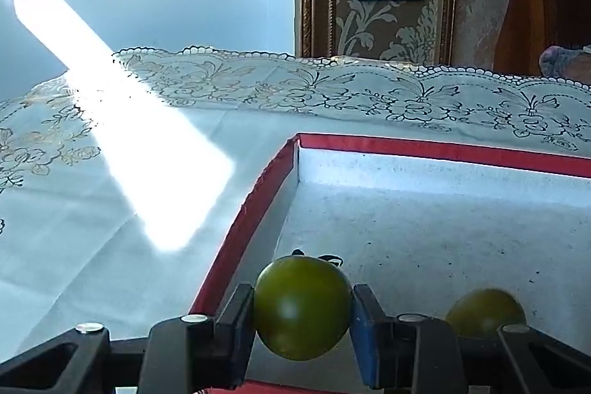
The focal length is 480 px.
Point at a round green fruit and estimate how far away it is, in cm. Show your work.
Position in the image: (301, 296)
Edges: (299, 360), (305, 255)
Size in pixels = sqrt((305 - 299)^2 + (360 - 255)^2) = 105 px
Physical size ≈ 3.2 cm
Depth = focal length * physical size / size in pixels = 480 * 3.2 / 105 = 14.6 cm
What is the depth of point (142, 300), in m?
0.218
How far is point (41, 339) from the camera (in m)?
0.187
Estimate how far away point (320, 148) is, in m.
0.306
